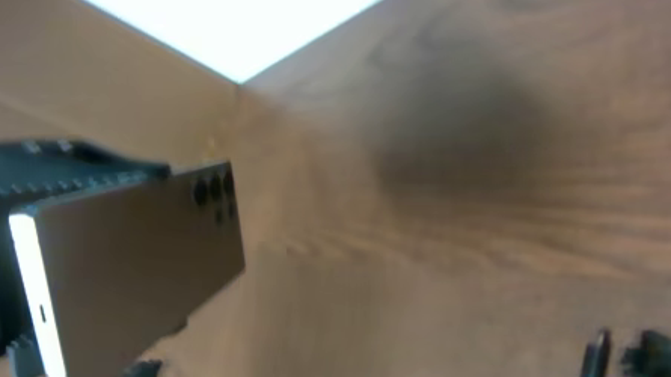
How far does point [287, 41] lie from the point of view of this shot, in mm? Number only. 816
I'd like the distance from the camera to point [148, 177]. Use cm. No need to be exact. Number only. 24
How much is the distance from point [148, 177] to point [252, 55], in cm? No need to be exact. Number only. 70
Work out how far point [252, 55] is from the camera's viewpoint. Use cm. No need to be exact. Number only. 90
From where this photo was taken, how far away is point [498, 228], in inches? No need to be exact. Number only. 13
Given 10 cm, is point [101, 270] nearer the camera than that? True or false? False
